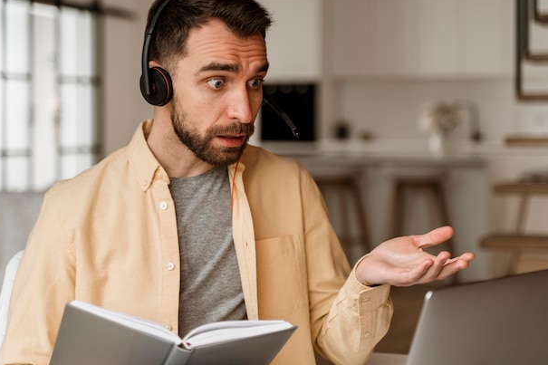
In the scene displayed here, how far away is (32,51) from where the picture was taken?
6.62 m

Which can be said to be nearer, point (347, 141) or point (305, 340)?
point (305, 340)

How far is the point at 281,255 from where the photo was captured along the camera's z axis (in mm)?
1728

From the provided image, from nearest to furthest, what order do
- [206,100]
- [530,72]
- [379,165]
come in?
1. [206,100]
2. [379,165]
3. [530,72]

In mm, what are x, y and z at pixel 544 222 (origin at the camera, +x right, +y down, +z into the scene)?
(2390, 352, 7537)

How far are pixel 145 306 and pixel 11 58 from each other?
17.3ft

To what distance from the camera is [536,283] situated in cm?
110

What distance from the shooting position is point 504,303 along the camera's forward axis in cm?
106

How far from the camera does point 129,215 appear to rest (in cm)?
164

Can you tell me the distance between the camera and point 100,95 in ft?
24.5

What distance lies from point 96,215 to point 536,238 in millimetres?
3467

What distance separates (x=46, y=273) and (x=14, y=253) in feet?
1.96

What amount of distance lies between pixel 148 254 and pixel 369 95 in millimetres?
7495

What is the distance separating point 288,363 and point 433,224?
484cm

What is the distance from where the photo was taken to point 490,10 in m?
8.17

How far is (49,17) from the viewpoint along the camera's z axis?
6.81m

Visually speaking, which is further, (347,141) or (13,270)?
(347,141)

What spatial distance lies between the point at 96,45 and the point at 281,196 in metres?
5.95

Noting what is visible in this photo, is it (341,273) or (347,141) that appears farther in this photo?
(347,141)

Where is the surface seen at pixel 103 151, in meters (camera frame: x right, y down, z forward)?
(-1.50, -0.27, 7.53)

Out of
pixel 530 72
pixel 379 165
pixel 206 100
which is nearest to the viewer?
pixel 206 100

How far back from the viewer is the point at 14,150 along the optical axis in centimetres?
644

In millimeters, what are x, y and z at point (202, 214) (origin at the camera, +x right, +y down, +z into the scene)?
(-142, 63, 1695)
